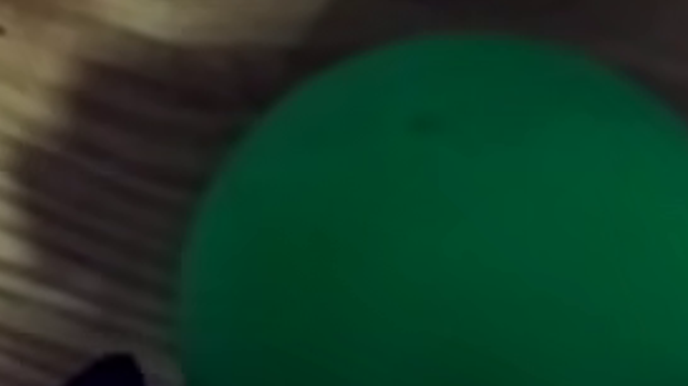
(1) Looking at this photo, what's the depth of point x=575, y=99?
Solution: The camera is 3.8 inches from point x=575, y=99.
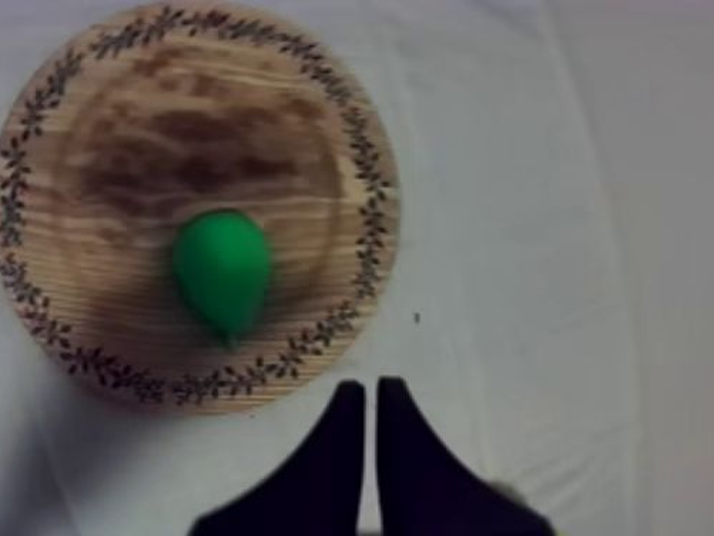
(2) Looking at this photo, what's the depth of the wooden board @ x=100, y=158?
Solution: The camera is 13.9 inches from the wooden board @ x=100, y=158.
